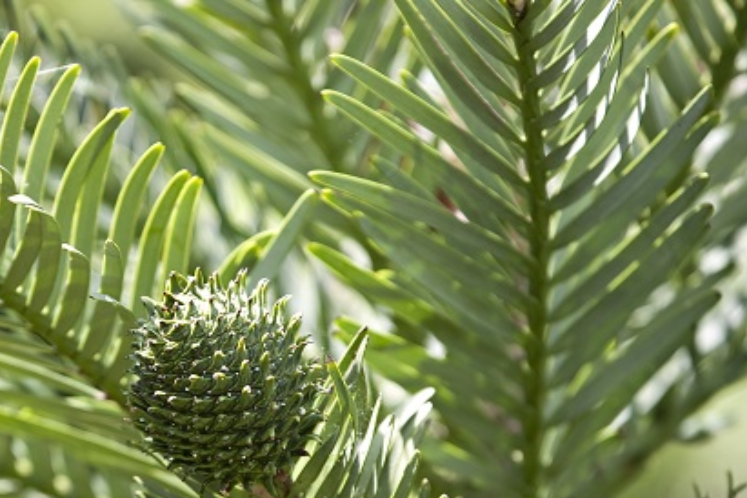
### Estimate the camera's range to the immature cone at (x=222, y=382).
about 613mm

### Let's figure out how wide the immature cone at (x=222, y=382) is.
about 51mm

